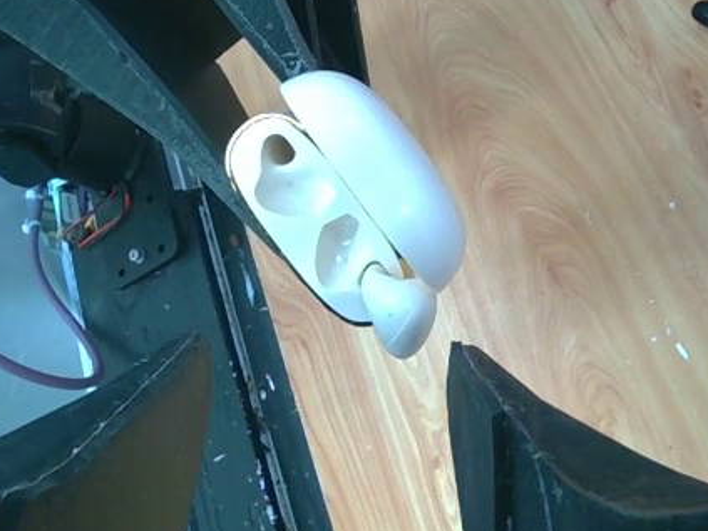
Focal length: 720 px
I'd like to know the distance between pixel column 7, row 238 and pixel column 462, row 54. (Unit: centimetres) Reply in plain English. The distance from pixel column 7, row 238 to pixel column 462, row 54 is 40.8 cm.
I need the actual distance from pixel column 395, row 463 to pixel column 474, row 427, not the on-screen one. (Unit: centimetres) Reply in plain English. Going straight from pixel column 395, row 463 to pixel column 474, row 427 covers 30.0 cm.
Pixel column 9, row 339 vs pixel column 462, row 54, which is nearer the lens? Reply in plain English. In the comparison between pixel column 9, row 339 and pixel column 462, row 54, the closer to the camera is pixel column 462, row 54.
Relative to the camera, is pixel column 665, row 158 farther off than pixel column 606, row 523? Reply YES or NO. YES.
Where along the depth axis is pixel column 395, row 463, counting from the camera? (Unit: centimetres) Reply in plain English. Measured from the camera, pixel column 395, row 463 is 39.6 cm away.
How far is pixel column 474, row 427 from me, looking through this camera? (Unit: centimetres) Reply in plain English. In this image, the depth of pixel column 474, row 427 is roughly 10.9 cm.
